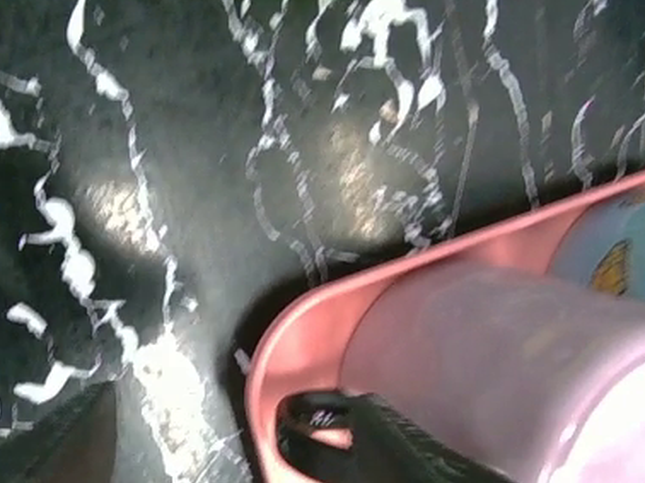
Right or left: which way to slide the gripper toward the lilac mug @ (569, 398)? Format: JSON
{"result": "right"}
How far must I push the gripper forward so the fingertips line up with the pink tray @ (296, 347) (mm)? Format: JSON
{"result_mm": 51}
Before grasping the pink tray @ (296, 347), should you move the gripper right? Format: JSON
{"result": true}
